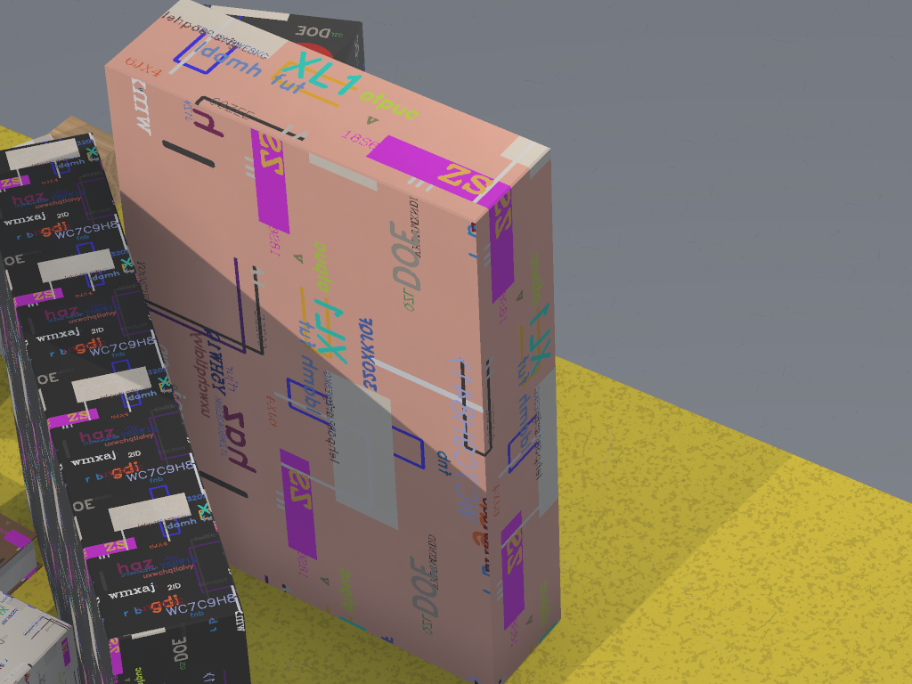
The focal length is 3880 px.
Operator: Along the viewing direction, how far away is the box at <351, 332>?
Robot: ~5.5 feet
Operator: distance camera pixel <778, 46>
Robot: ~11.1 feet
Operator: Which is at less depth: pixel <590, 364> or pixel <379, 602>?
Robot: pixel <379, 602>
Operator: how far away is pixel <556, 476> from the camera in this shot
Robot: ~5.7 feet
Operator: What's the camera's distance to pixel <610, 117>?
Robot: ~10.9 feet
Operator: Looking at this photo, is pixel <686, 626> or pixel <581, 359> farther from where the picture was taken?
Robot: pixel <581, 359>
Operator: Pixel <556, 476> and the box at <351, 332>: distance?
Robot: ~0.4 feet
